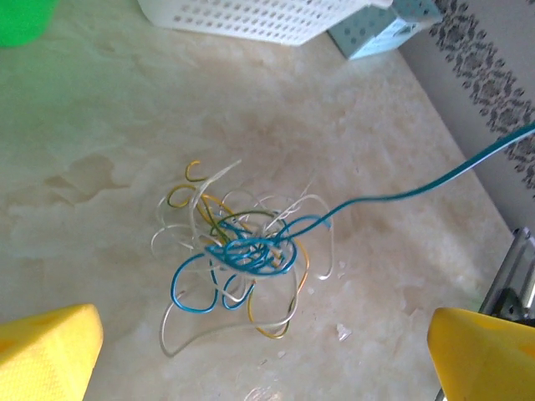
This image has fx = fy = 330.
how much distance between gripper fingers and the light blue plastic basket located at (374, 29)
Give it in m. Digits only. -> 0.431
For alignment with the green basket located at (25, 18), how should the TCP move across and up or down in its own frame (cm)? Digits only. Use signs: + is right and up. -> (-13.1, 8.4)
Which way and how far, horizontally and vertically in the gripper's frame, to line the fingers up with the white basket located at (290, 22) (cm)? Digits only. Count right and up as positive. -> (2.5, 9.0)
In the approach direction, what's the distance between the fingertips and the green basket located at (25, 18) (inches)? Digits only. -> 5.3
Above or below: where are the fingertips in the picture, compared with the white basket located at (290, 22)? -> below
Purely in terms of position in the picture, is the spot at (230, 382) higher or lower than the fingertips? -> lower
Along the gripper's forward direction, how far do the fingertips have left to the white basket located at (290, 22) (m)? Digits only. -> 0.294
